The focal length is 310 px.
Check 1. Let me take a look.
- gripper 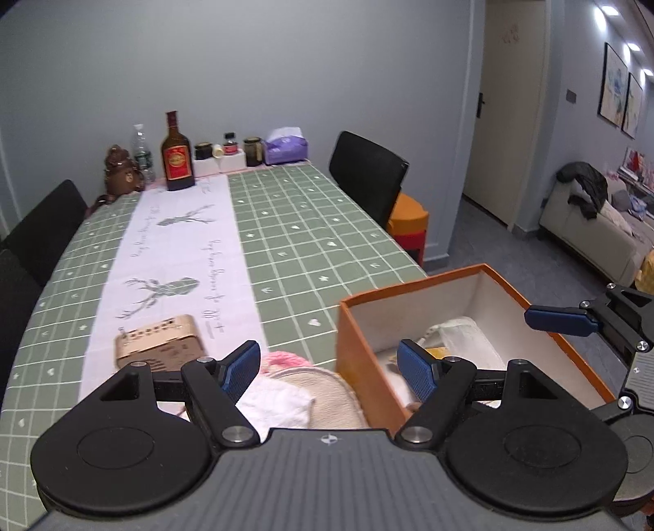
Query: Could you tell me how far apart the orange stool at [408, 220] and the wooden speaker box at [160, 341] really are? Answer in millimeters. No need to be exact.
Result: 938
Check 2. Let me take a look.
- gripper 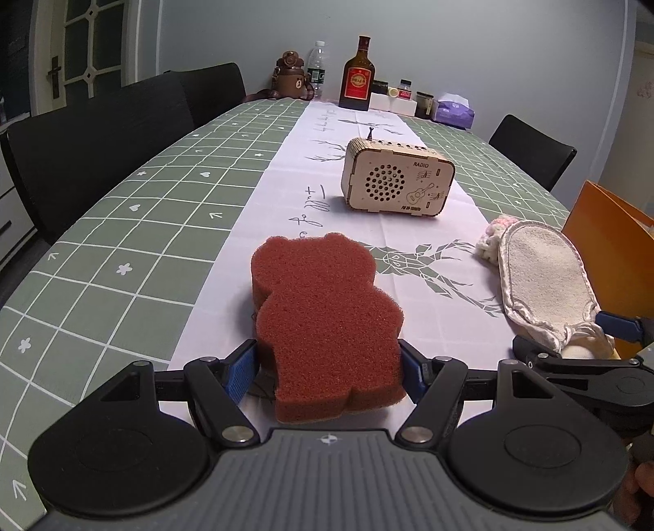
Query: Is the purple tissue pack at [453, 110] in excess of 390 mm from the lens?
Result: Yes.
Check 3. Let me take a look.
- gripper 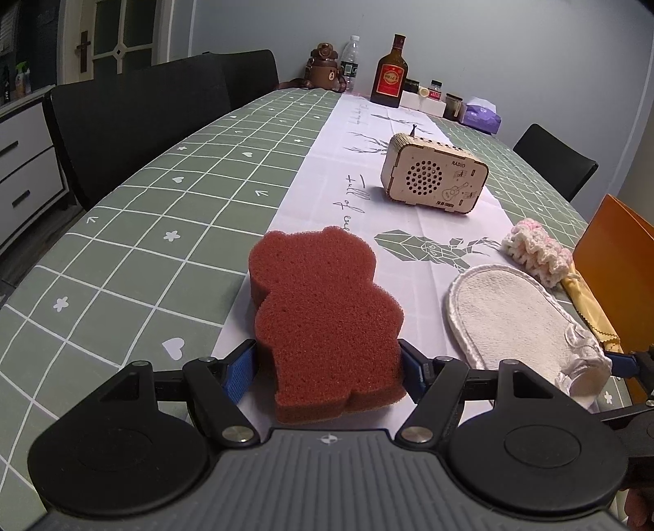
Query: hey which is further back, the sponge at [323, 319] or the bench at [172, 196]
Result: bench
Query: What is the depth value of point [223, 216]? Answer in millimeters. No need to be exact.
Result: 253
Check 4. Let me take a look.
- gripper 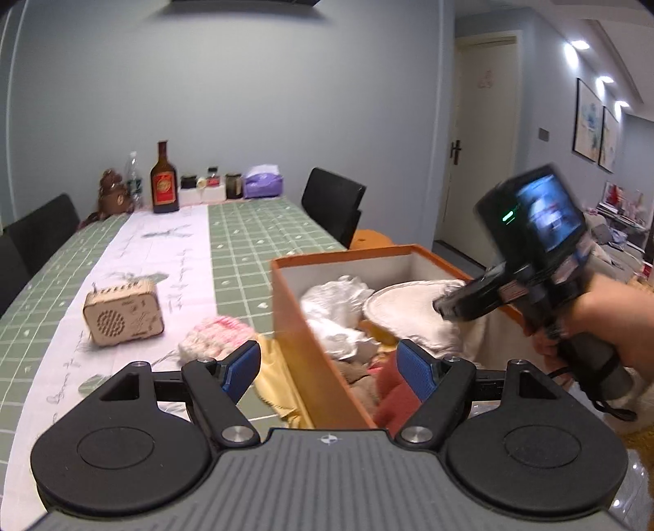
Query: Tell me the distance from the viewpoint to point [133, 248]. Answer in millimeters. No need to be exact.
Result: 641
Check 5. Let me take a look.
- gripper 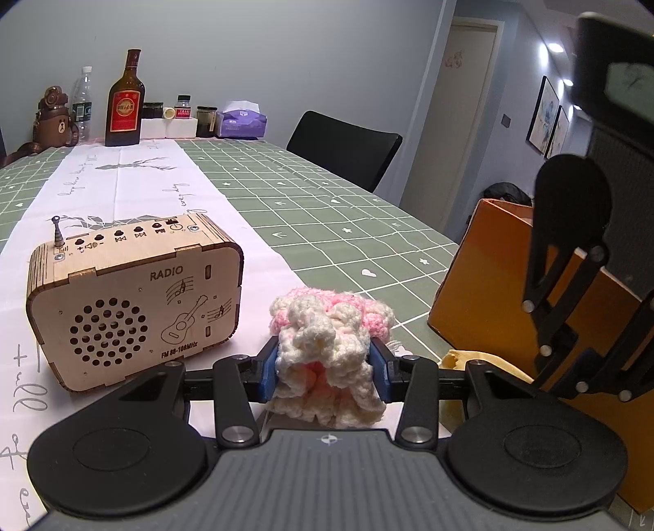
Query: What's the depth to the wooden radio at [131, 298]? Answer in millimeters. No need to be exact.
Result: 114
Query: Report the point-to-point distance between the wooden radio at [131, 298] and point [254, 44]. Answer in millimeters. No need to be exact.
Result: 990
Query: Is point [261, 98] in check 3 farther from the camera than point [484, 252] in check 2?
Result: Yes.
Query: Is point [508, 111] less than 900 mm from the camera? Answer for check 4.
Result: No.
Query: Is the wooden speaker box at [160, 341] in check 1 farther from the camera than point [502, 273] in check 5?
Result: Yes.
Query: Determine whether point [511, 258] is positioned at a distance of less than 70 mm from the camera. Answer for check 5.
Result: No.
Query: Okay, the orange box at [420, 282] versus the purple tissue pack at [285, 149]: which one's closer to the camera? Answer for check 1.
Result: orange box
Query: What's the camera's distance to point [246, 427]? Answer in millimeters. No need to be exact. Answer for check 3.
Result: 62
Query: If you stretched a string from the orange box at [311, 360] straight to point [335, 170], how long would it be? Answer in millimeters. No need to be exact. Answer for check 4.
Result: 1161
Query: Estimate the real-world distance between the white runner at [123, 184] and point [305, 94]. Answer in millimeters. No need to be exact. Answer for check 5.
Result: 827
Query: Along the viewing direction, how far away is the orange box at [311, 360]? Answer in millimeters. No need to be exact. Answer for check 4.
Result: 242
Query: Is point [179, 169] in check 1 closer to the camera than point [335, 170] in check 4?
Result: Yes.
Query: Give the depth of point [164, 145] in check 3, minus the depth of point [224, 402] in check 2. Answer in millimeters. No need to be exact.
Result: 288
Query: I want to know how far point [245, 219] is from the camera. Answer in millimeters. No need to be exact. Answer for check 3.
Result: 254
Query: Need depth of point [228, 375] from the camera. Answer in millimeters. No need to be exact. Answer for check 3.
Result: 99
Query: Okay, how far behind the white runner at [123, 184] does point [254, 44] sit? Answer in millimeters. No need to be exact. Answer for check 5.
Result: 394
